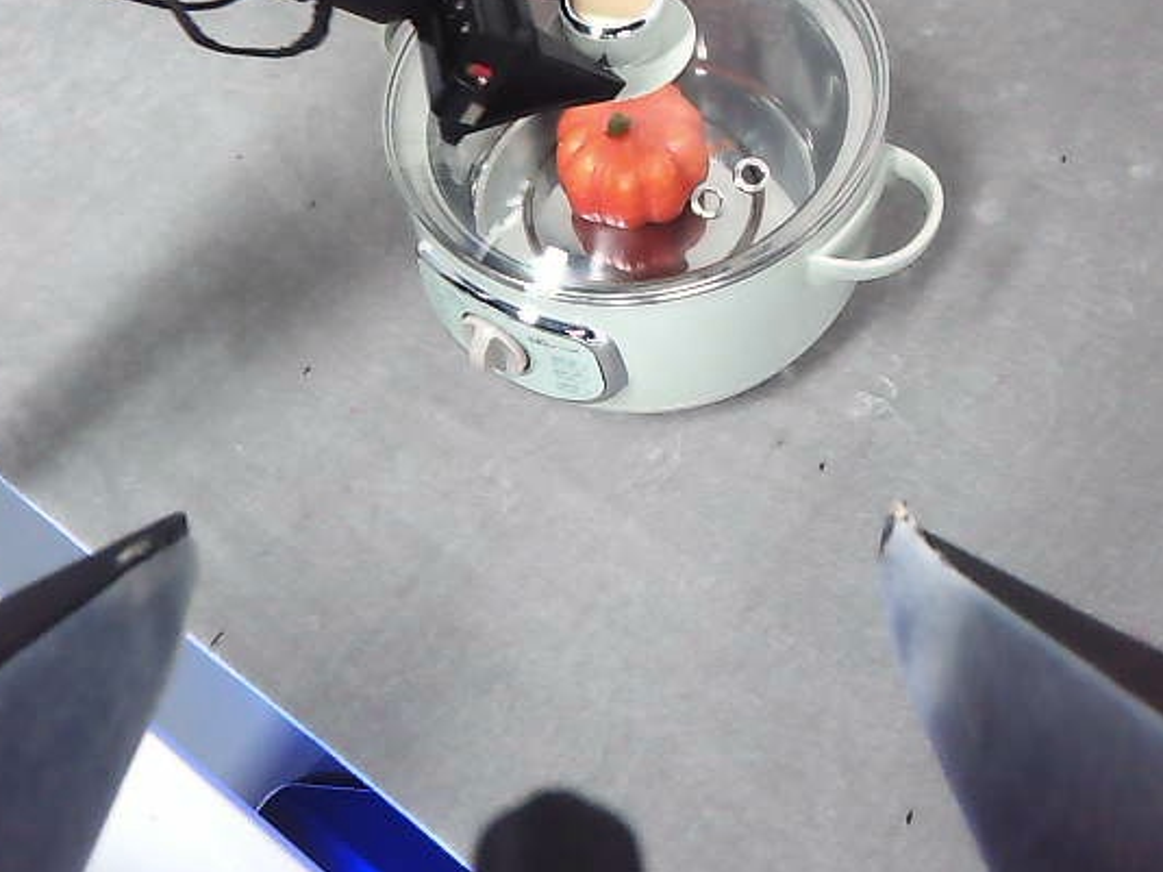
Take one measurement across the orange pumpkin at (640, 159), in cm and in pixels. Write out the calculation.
Physical size: about 7.6 cm
Opposite edges: (559, 179), (705, 144)
Size in pixels = sqrt((705 - 559)^2 + (179 - 144)^2) = 150 px
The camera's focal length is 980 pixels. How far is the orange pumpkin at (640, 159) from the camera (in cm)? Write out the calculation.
Distance from the camera = focal length * physical size / size in pixels = 980 * 7.6 / 150 = 49.7 cm
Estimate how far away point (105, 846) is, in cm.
47.3
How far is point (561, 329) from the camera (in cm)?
44.3
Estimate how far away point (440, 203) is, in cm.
46.8
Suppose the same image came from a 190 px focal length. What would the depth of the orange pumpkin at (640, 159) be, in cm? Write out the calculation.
Distance from the camera = focal length * physical size / size in pixels = 190 * 7.6 / 150 = 9.6 cm
